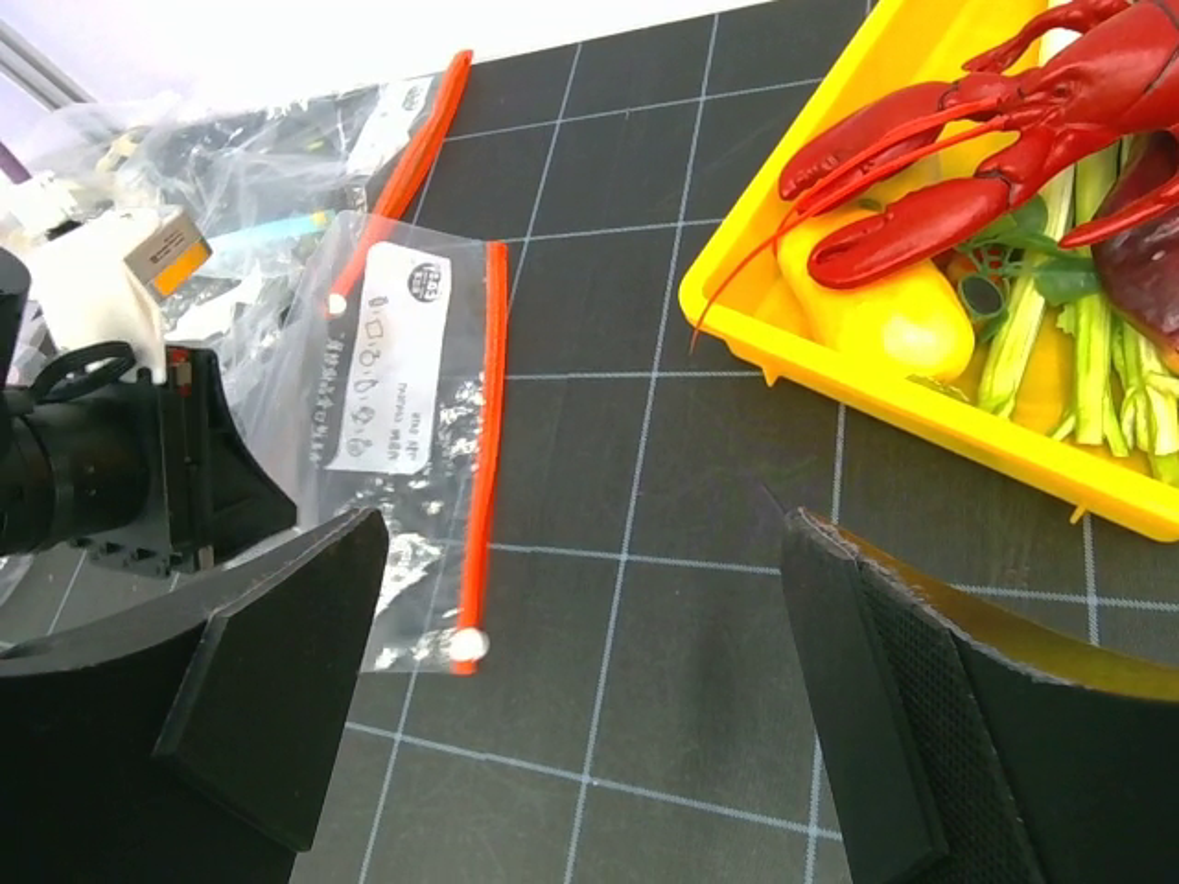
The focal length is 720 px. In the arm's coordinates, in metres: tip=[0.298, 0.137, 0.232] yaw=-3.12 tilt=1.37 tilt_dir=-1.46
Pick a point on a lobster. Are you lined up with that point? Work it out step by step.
Lobster: at (1108, 87)
Where the gripper would land if it went straight down: (761, 685)
Error right in the picture: about 0.170 m
Error up in the picture: about 0.195 m
Picture right, in the arm's axes = (cos(yaw), sin(yaw)) = (cos(-3.12), sin(-3.12)) = (-1.000, -0.022)
Picture up, in the arm's axes = (-sin(yaw), cos(yaw)) = (0.022, -1.000)
Move = error right * picture right + error up * picture up = 0.170 * (-1.000, -0.022) + 0.195 * (0.022, -1.000) = (-0.166, -0.199) m
New position = tip + move = (0.298, 0.137) + (-0.166, -0.199) = (0.132, -0.062) m
Length of the move = sqrt((-0.166)^2 + (-0.199)^2) = 0.259 m
Lined up (within 0.02 m)? 0.259 >= 0.02, so no
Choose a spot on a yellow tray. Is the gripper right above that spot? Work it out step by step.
Yellow tray: at (910, 41)
Where the gripper would land if it went straight down: (761, 685)
Error right in the picture: about 0.126 m
Error up in the picture: about 0.337 m
Picture right, in the arm's axes = (cos(yaw), sin(yaw)) = (cos(-3.12), sin(-3.12)) = (-1.000, -0.022)
Picture up, in the arm's axes = (-sin(yaw), cos(yaw)) = (0.022, -1.000)
Move = error right * picture right + error up * picture up = 0.126 * (-1.000, -0.022) + 0.337 * (0.022, -1.000) = (-0.119, -0.340) m
New position = tip + move = (0.298, 0.137) + (-0.119, -0.340) = (0.179, -0.203) m
Length of the move = sqrt((-0.119)^2 + (-0.340)^2) = 0.360 m
Lined up (within 0.02 m)? 0.360 >= 0.02, so no
